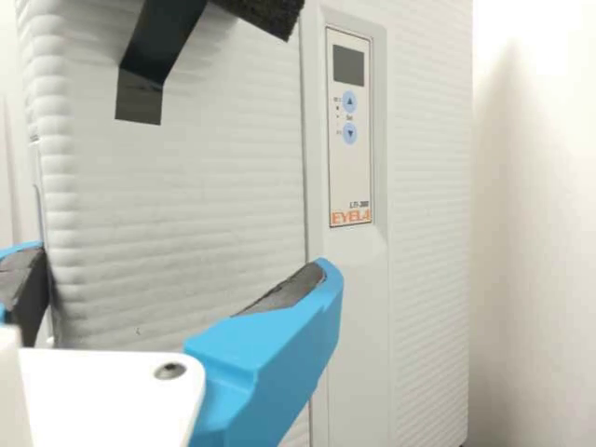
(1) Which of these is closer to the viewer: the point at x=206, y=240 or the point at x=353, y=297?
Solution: the point at x=206, y=240
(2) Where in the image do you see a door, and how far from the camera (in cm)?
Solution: x=186, y=199, 13.8 centimeters
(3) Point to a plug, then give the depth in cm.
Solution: No plug in view, so I can't say.
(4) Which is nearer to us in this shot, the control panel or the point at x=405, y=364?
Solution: the control panel
